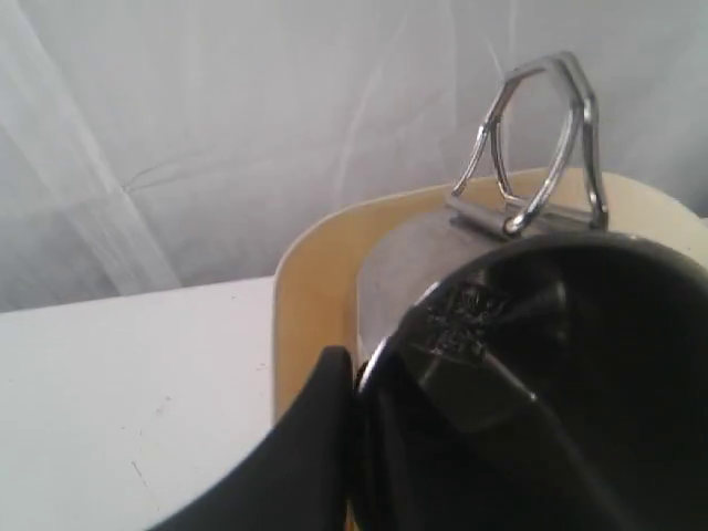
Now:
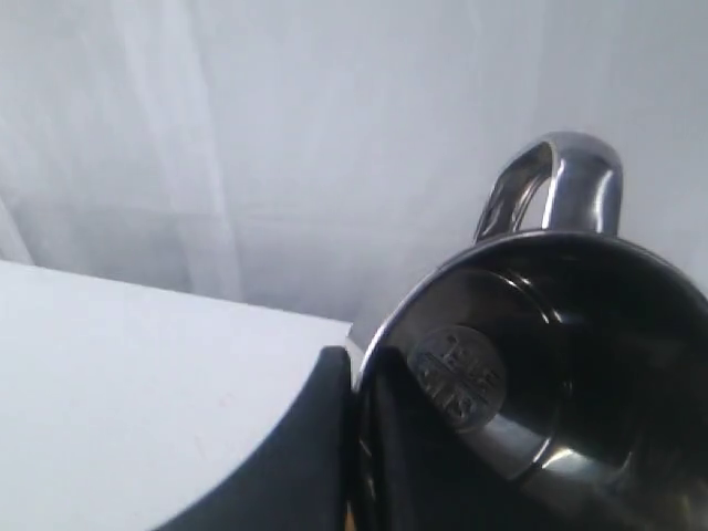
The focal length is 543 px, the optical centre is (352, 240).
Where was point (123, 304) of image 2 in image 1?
[23, 329]
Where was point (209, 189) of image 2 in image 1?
[88, 163]
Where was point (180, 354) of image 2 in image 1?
[105, 367]
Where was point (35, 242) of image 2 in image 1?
out of view
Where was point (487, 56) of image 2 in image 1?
out of view
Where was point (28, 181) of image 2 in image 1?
out of view
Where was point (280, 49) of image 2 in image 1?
out of view
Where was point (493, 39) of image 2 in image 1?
out of view
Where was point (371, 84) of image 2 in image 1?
out of view
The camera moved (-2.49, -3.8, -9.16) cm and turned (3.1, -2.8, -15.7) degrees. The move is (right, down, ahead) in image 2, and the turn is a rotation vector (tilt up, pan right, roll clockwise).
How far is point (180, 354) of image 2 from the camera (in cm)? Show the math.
Match in image 1: (105, 367)
Lens distortion: small
With the camera's turn undone = (105, 367) rotated by (-3.1, 2.8, 15.7) degrees = (105, 327)
Shift in x = 105 − 180 = -75 px
Pixels from centre = 105 − 352 = -247 px
Depth = (focal length × move right − pixels from centre × move ahead) ÷ shift = (543 × (-2.49) − (-247) × (-9.16)) ÷ (-75) = (-1352.07 − 2262.52) ÷ (-75) = -3614.59 ÷ (-75) = 48.2 cm
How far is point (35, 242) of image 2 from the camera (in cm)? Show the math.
Match in image 1: out of view, so can't triangulate
Estimated depth ≈ 62.1 cm
